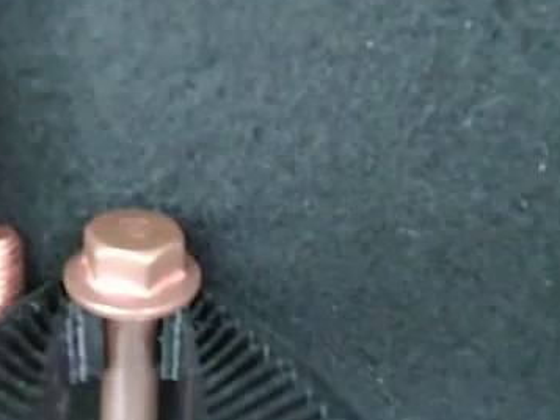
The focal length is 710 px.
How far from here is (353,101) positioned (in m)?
0.12

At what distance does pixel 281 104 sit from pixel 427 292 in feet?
0.15

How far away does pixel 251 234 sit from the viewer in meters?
0.13

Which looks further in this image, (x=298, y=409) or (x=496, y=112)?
(x=496, y=112)

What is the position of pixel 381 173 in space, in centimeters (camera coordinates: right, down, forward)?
(1.7, -0.6, 12.3)

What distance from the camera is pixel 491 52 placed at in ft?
0.38

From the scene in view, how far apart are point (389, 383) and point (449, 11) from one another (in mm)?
71

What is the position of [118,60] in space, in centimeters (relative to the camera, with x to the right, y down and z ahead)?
(-2.5, -2.4, 10.9)

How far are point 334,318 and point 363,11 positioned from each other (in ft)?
0.19

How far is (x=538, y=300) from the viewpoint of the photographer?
0.14 m

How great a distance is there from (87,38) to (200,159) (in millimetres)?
27

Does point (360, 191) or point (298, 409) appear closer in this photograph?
point (298, 409)

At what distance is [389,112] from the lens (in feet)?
0.39

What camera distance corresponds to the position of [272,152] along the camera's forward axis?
0.12m

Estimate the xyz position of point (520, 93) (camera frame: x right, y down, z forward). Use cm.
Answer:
(3.7, -1.9, 11.8)

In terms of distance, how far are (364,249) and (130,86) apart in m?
0.05

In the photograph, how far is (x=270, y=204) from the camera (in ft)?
0.41

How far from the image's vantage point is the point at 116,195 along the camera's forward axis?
12.1 centimetres

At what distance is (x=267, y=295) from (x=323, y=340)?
14mm

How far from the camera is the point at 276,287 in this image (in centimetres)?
13.2

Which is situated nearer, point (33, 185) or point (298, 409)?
point (298, 409)
